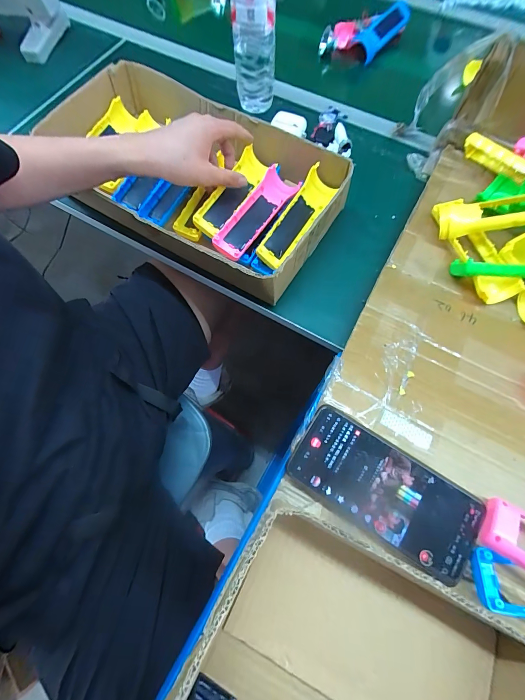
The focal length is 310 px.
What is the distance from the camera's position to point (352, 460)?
28.4 centimetres

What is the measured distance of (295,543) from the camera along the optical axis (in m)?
0.263

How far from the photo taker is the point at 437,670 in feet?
0.770

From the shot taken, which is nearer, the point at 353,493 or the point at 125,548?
the point at 353,493

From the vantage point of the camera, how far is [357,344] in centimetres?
35.6

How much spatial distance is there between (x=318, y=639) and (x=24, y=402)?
33.0cm

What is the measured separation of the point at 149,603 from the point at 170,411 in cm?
23.7

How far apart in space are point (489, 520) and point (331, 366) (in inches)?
7.40

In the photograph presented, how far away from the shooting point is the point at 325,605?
0.249 meters

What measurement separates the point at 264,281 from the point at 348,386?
0.155m

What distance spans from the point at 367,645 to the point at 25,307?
1.368ft

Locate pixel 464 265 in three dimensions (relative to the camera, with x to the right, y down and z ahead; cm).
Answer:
(25.5, -10.7, 39.0)

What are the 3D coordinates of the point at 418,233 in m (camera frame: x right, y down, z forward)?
(0.223, -0.167, 0.442)

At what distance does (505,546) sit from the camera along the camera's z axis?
0.811ft

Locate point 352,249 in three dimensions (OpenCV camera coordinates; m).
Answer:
(0.133, -0.148, 0.453)

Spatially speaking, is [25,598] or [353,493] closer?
[353,493]

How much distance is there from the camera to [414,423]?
1.014 feet

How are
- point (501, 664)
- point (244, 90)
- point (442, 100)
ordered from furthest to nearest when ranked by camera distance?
point (442, 100) > point (244, 90) > point (501, 664)

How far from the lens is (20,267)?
0.936 ft

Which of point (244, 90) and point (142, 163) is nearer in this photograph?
point (142, 163)

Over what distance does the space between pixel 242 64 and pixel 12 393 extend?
1.991 ft

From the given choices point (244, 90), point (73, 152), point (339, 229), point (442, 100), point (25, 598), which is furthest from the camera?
point (442, 100)

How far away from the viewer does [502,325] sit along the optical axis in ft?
1.287
